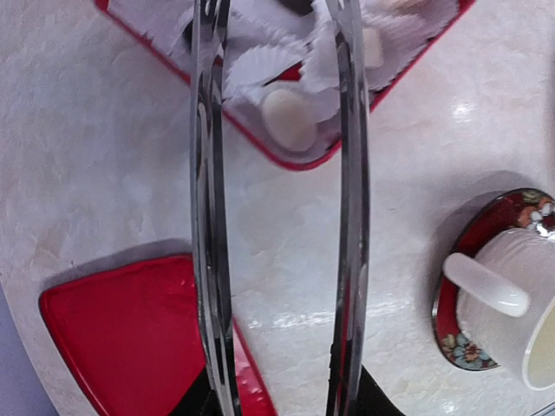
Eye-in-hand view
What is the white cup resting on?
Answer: A red floral saucer
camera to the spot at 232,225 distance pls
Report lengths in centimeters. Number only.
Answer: 20.5
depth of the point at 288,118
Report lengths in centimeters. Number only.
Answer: 17.5
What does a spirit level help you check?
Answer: It helps you check whether a surface is perfectly horizontal or vertical.
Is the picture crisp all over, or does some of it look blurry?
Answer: The picture looks somewhat soft and blurry rather than crisp all over.
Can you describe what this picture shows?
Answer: A gripper with two curved, shiny fingers hovers over a pale surface holding an open red box with white paper liners, a flat red item that may be a lid, and a white cup on a red floral saucer.
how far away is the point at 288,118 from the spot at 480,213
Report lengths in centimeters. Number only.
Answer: 14.6
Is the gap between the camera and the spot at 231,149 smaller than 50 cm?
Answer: yes
